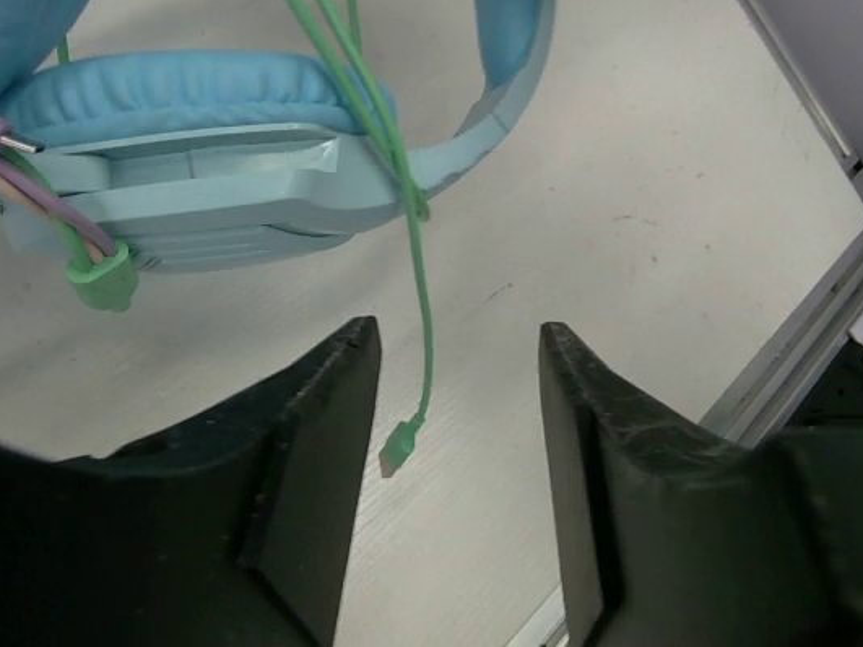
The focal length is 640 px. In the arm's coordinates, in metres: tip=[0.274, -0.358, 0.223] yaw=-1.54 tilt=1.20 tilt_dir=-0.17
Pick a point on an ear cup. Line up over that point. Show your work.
Ear cup: pixel (216, 98)
Going straight down, the gripper lands at: (295, 392)
Gap right in the image ≈ -0.057 m
Gap up in the image ≈ 0.056 m
Image right, in the arm's axes = (cos(yaw), sin(yaw)) = (cos(-1.54), sin(-1.54)) = (0.031, -1.000)
Image up, in the arm's axes = (-sin(yaw), cos(yaw)) = (1.000, 0.031)
Move = gap right * image right + gap up * image up = -0.057 * (0.031, -1.000) + 0.056 * (1.000, 0.031) = (0.054, 0.059) m
New position = tip + move = (0.274, -0.358) + (0.054, 0.059) = (0.328, -0.299) m
Length of the move = sqrt(0.054^2 + 0.059^2) = 0.080 m
Lined up to begin with (within 0.02 m)? 0.080 >= 0.02, so no
